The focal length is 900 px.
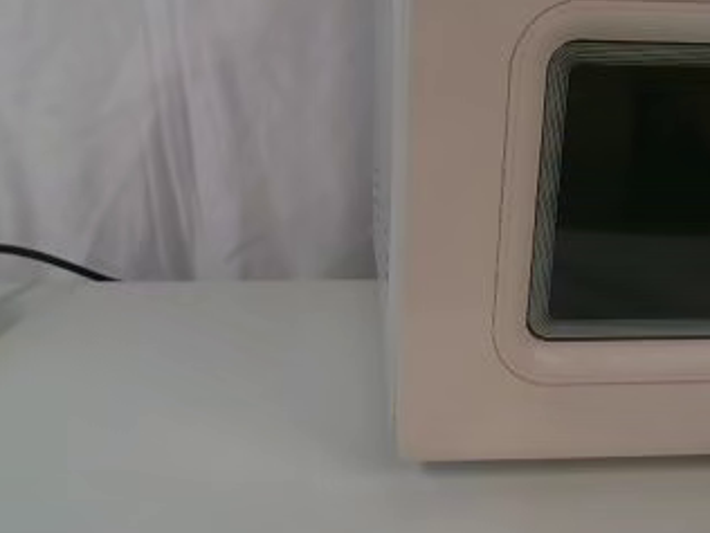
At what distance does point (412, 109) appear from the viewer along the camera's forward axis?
0.330m

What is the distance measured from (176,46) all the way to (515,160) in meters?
0.371

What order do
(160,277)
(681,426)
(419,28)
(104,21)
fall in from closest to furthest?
(419,28), (681,426), (104,21), (160,277)

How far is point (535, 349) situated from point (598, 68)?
0.119 meters

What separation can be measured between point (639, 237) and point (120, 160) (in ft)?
1.387

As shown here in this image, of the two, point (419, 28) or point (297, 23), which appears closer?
point (419, 28)

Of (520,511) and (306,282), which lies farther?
(306,282)

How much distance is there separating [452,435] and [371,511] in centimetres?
4.8

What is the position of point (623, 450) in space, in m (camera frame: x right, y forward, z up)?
(0.122, 0.394, -0.084)

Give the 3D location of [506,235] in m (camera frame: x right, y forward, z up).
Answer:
(0.061, 0.352, 0.013)

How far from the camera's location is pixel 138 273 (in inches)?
27.14

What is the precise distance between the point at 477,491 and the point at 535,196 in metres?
0.138

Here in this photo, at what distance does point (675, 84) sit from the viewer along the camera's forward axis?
0.333 m

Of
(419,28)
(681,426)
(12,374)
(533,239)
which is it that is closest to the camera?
(419,28)

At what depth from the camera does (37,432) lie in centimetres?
44.8

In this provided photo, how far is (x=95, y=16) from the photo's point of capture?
2.072 ft

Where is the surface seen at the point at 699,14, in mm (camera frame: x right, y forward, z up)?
(127, 319, 93)

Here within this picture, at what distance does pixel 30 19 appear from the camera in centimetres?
63.0

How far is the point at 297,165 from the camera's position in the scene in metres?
0.673

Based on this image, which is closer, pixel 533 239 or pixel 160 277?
pixel 533 239

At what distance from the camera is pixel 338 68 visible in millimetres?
651

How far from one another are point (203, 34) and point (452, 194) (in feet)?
1.163

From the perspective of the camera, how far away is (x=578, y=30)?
0.321 metres
